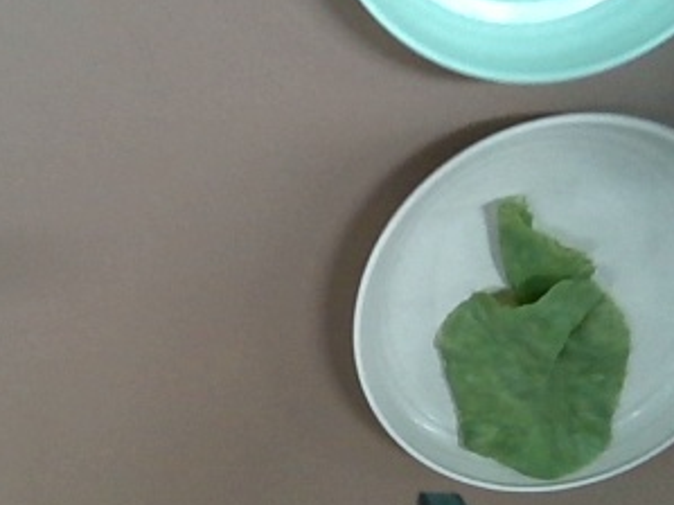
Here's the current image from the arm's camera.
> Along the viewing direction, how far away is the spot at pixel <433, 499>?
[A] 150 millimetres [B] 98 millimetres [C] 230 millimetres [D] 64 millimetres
A
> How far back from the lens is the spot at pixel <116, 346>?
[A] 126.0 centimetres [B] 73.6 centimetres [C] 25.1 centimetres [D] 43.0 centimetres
D
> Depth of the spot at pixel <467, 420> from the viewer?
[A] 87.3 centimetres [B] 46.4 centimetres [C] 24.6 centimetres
B
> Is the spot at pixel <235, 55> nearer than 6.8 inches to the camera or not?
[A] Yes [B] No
B
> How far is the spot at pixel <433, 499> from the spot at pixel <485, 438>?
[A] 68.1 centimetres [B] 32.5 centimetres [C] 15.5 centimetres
B
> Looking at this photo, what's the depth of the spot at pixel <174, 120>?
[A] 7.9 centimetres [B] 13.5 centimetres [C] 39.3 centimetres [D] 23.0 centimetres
C
